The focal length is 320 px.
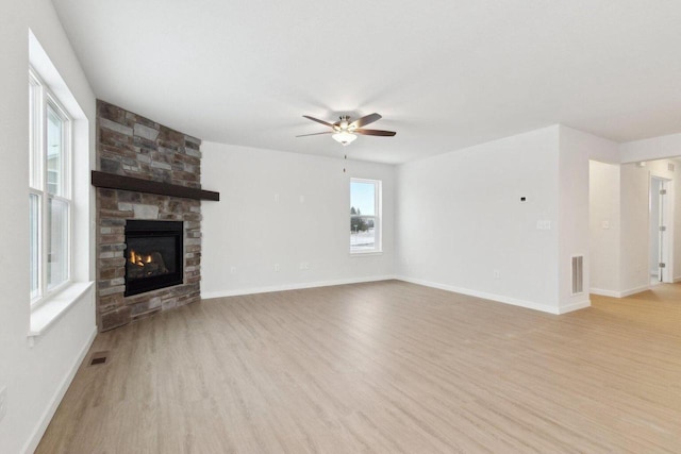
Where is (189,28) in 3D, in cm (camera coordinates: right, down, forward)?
(-108, -143, 231)

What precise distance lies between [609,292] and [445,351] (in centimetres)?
432

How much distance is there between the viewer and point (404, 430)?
6.36 ft

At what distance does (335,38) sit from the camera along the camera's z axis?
241 centimetres

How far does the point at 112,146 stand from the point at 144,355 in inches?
95.8

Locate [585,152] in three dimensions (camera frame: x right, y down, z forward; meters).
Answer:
(3.66, -1.11, 4.81)

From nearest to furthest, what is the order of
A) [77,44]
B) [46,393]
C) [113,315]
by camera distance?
[46,393], [77,44], [113,315]

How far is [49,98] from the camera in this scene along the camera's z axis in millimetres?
2600

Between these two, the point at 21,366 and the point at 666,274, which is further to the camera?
the point at 666,274

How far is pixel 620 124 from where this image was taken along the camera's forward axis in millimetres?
4391

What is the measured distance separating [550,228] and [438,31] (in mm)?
3483

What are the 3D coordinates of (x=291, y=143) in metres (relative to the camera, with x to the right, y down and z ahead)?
(-0.83, -1.41, 5.42)

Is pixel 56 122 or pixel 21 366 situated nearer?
pixel 21 366

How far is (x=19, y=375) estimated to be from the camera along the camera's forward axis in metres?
1.64

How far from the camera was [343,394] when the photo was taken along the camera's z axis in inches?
92.4

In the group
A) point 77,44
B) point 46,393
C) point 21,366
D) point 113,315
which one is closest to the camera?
point 21,366

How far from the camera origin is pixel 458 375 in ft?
8.68

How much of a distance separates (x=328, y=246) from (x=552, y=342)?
13.5 feet

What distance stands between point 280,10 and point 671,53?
308 cm

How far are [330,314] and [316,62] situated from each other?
124 inches

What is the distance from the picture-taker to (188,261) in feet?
16.6

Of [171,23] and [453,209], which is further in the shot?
[453,209]

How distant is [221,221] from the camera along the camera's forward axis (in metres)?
5.51
